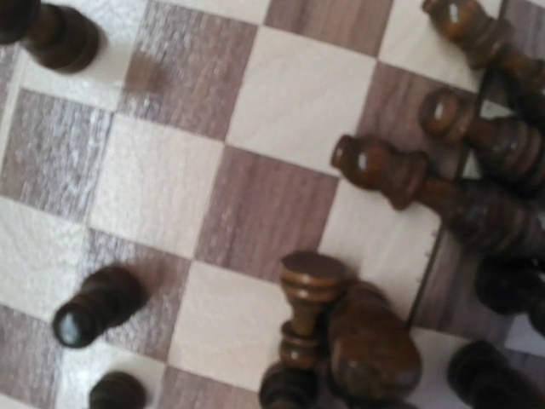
Q1. From where this photo was taken, how far away is the standing pawn at <94, 308>? Use a full sentence.
A1. The estimated depth of the standing pawn at <94, 308> from the camera is 3.5 inches.

Q2. How far off is the spot at pixel <243, 123> from whoever took this picture? Use a full sentence.
A2. Seen from the camera, the spot at pixel <243, 123> lies at a depth of 4.2 inches.

Q3. Work out how far the spot at pixel <357, 245> is from the checks at <294, 85>. Use a full sentence.
A3. The straight-line distance between the spot at pixel <357, 245> and the checks at <294, 85> is 1.7 inches.

Q4. How far does the standing pawn at <94, 308> sit from the spot at pixel <193, 13>? Use a full sentence.
A4. The distance from the spot at pixel <193, 13> to the standing pawn at <94, 308> is 2.9 inches.

Q5. Distance of the spot at pixel <19, 27> from the lens? Use a full sentence.
A5. The depth of the spot at pixel <19, 27> is 2.9 inches.

